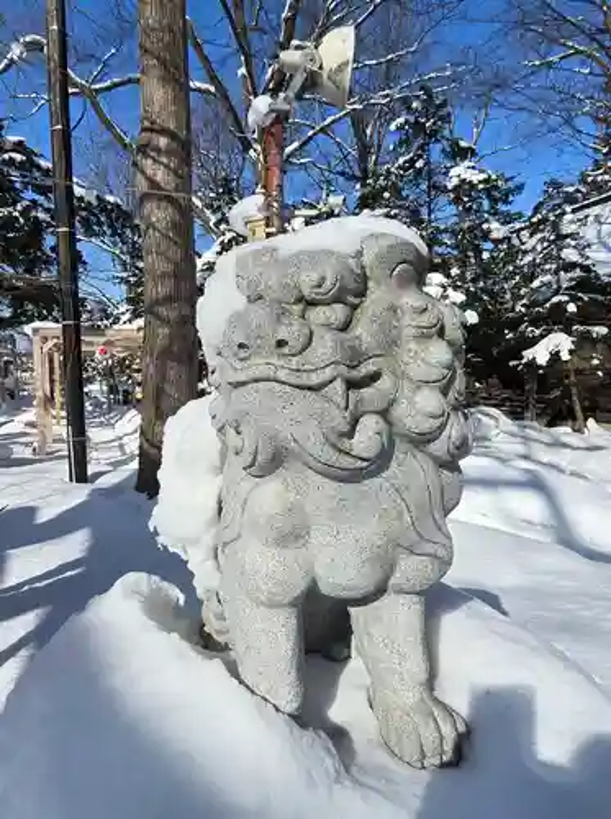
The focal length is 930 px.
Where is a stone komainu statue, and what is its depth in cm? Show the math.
Location: (338, 469)
Opposite edges: (333, 223), (402, 759)
Apparent size = √((402 - 333)² + (759 - 223)²) = 540 px
Real size ≈ 95.0 cm
Depth = focal length × real size / apparent size = 930 × 95.0 / 540 = 163.6 cm
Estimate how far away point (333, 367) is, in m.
1.611
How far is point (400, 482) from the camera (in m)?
1.647
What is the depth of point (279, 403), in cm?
161.8
